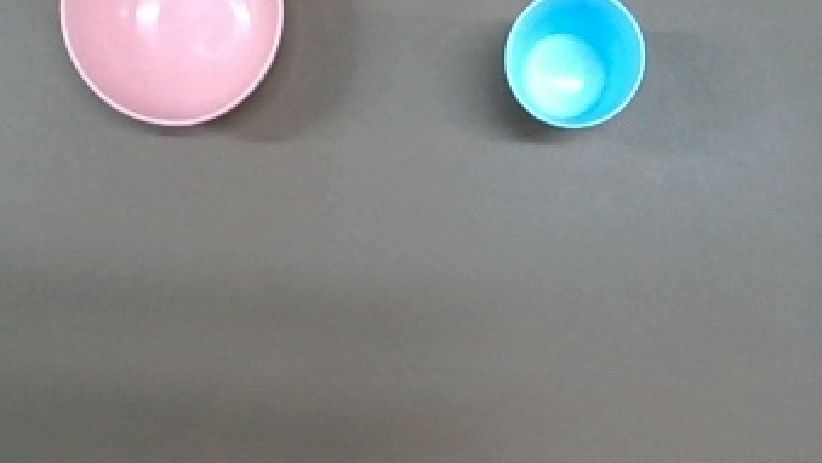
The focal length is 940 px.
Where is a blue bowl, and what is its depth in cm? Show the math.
Position in the image: (575, 42)
Edges: (505, 58), (643, 58)
Apparent span = 643 - 505 = 138 px
Physical span ~ 8.0 cm
Depth = focal length * physical span / apparent span = 940 * 8.0 / 138 = 54.5 cm
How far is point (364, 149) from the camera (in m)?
0.603
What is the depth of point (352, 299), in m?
0.614
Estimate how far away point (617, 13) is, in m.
0.540
